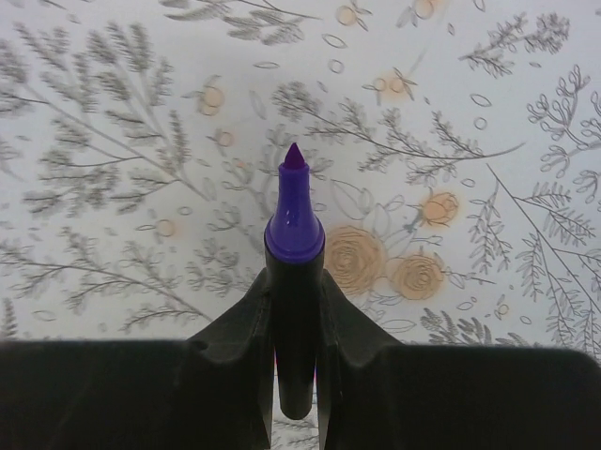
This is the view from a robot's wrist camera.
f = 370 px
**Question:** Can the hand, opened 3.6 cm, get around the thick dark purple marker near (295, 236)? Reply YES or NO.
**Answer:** YES

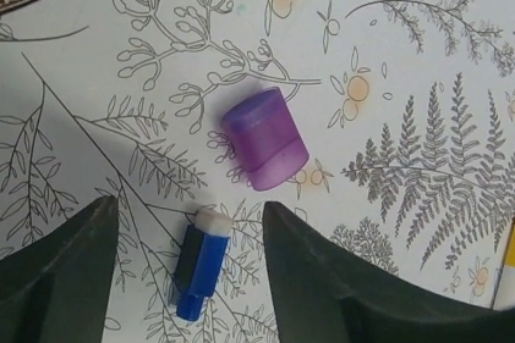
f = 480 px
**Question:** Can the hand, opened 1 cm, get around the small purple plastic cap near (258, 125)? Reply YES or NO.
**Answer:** NO

